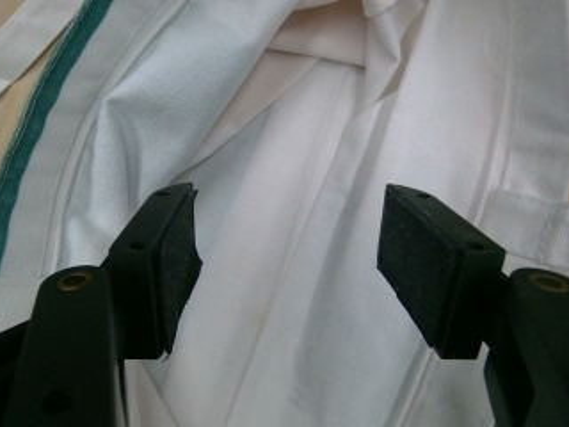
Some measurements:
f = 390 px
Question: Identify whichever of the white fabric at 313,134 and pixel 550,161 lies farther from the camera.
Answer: The more distant is the white fabric at 313,134.

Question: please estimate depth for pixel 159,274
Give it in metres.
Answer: It's about 0.077 metres away.

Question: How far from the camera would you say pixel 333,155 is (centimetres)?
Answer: Close to 21.1 centimetres.

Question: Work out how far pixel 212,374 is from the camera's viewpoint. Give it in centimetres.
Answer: It's roughly 19.5 centimetres from the lens.

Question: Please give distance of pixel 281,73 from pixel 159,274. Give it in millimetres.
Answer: Roughly 171 millimetres in a straight line.

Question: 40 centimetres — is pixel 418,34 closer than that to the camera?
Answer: yes

